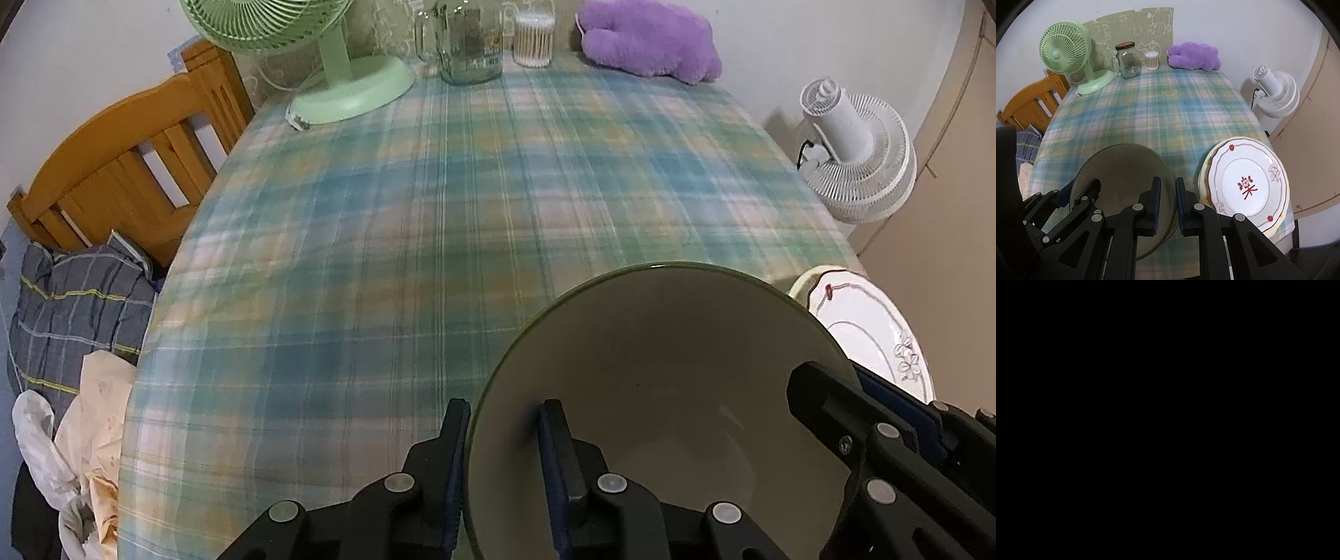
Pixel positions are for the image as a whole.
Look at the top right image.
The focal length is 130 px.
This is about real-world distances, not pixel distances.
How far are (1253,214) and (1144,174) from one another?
203 millimetres

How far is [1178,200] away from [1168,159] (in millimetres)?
180

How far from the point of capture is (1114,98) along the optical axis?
380 mm

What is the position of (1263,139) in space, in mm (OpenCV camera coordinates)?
(260, -22, 289)

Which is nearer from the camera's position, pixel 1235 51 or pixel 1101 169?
pixel 1101 169

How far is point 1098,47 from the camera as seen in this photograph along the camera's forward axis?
398 millimetres

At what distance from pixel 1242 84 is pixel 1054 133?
0.949 m

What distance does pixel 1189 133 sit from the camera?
0.981 ft

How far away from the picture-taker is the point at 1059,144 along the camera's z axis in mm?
291

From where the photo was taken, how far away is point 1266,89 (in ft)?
1.499

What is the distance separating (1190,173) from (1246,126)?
0.214 metres

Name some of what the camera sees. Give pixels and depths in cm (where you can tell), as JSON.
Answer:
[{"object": "white floor fan", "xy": [1275, 91]}, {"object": "bowl", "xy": [1121, 168], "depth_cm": 14.3}]

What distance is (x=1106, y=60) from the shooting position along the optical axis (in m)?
0.462

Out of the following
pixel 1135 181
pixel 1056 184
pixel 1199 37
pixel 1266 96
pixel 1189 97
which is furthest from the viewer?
pixel 1266 96

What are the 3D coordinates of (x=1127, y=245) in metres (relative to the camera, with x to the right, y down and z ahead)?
(-0.018, 0.045, 0.046)

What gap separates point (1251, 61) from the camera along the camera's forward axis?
50.0 centimetres

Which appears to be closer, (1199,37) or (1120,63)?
(1120,63)

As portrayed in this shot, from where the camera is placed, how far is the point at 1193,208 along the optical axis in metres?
0.075
